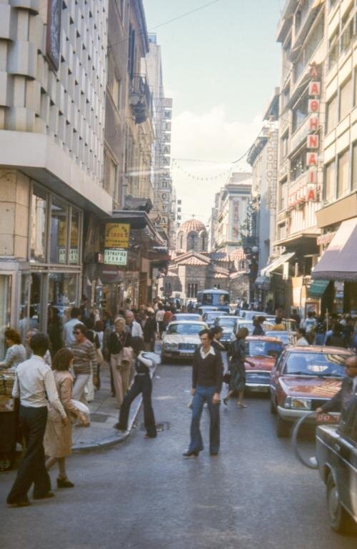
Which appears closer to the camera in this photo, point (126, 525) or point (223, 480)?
point (126, 525)

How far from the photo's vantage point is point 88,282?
25156 millimetres

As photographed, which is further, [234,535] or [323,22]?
[323,22]

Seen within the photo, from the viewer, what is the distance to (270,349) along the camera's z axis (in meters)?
19.1

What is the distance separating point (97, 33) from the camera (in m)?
24.3

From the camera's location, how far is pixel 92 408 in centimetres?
1459

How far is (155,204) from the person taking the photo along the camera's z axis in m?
68.4

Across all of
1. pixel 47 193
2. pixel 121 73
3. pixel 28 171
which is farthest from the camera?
pixel 121 73

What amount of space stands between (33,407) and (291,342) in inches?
602

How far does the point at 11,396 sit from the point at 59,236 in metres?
10.6

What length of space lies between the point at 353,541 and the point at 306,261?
115 feet

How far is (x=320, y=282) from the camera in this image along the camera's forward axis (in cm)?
3266

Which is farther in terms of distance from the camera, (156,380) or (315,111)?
(315,111)

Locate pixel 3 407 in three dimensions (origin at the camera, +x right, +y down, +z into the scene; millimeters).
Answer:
(-2199, 1677, 9188)

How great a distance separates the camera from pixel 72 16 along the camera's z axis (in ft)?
61.7

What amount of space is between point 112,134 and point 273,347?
14.6m

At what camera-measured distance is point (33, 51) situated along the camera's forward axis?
1402 centimetres

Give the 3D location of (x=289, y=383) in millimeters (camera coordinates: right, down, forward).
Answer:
(1916, 1879, 12586)

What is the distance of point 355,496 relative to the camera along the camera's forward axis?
20.4ft

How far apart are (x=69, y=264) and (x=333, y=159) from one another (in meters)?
16.0

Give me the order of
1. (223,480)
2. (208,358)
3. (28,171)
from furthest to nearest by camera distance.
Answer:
(28,171) → (208,358) → (223,480)

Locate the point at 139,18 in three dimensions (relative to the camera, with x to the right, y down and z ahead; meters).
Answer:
(-2.25, -14.73, 42.09)

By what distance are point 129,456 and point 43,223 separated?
7.79m
